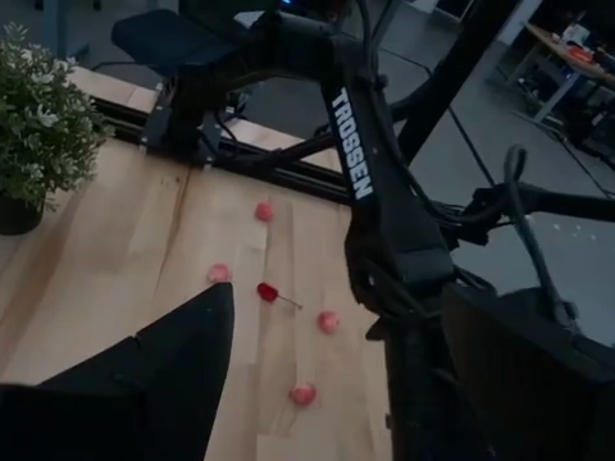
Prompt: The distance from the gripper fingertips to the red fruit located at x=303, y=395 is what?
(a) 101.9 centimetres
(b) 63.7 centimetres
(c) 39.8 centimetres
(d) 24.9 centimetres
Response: (c)

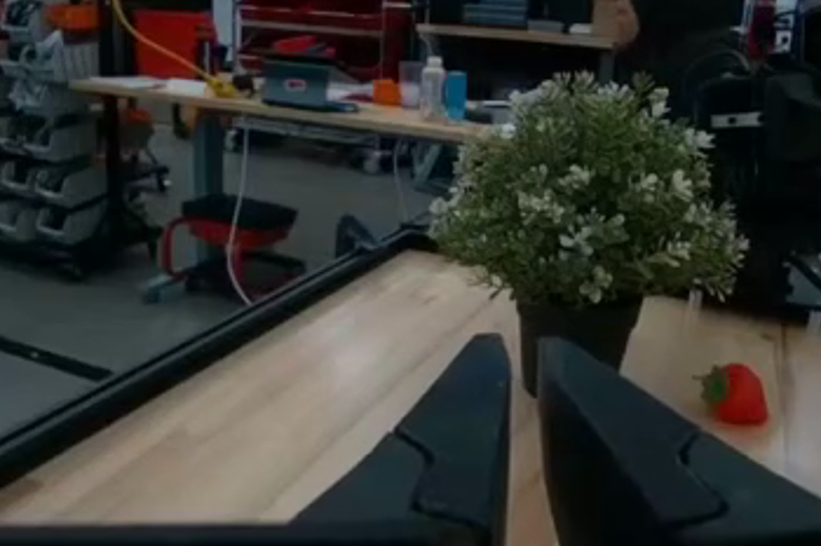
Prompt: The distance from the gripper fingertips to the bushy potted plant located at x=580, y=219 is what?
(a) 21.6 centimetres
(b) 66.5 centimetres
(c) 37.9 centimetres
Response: (c)

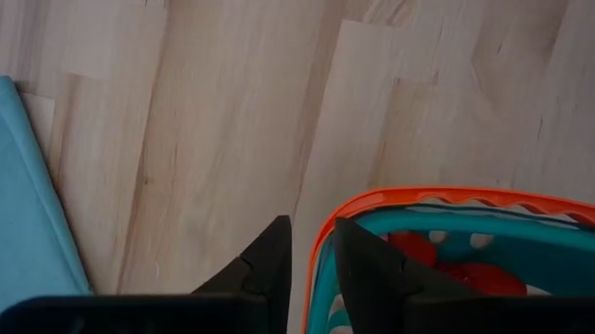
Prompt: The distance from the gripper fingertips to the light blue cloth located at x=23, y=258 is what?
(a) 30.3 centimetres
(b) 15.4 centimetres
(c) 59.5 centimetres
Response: (a)

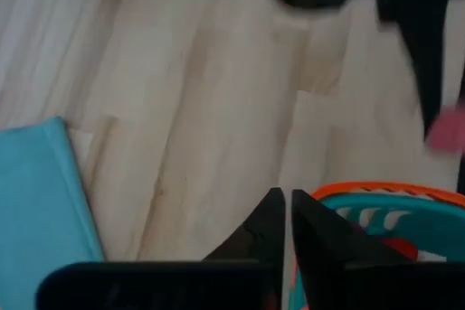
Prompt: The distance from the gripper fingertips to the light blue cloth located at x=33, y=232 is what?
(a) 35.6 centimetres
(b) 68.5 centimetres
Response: (a)

